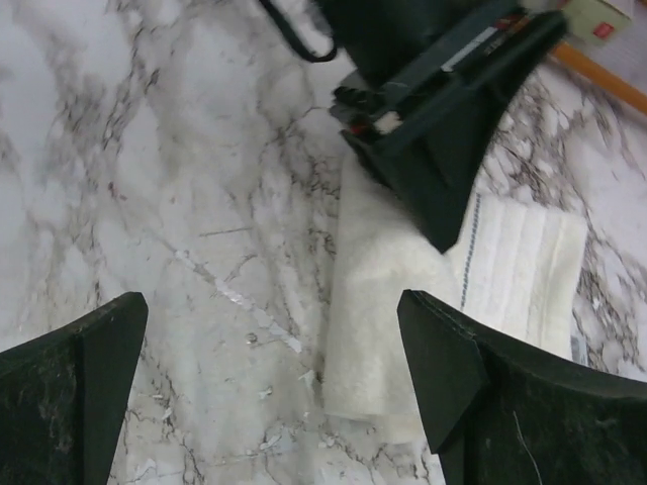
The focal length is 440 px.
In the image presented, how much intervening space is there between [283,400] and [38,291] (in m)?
0.140

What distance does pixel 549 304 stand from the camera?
0.285 meters

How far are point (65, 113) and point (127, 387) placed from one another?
20.2cm

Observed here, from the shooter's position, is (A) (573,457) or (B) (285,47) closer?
(A) (573,457)

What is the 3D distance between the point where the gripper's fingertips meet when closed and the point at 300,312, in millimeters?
109

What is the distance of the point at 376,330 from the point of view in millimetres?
231

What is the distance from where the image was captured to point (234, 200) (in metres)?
0.268

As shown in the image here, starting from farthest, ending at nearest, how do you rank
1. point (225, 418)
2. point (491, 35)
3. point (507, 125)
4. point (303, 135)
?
point (507, 125), point (303, 135), point (225, 418), point (491, 35)

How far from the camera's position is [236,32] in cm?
31.9

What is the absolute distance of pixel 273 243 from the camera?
26.6cm

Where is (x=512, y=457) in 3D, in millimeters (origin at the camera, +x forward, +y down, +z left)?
(79, 38, -33)

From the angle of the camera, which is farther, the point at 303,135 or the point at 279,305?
the point at 303,135

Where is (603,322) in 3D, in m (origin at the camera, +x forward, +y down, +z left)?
(0.321, 0.057, -0.197)

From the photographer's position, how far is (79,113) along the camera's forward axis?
0.258 metres

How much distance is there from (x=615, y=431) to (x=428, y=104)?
0.530 feet

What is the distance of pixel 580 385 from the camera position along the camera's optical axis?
71 millimetres

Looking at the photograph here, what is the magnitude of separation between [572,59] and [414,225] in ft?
0.877

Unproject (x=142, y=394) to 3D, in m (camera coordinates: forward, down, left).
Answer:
(0.212, 0.076, 0.091)

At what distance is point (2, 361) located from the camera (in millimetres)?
83

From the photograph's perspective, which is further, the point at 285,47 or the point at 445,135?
the point at 285,47

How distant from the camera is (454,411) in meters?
0.106

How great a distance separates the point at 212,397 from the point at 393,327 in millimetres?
101

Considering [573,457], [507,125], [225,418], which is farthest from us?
[507,125]

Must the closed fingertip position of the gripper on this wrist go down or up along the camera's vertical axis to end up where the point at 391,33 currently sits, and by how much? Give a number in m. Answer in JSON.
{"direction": "up", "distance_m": 0.111}

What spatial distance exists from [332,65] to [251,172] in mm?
119

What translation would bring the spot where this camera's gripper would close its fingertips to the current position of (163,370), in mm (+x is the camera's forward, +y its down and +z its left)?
(71, 47, 65)

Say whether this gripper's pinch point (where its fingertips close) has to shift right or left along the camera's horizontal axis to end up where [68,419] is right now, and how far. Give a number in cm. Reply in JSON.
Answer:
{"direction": "left", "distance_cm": 3.9}
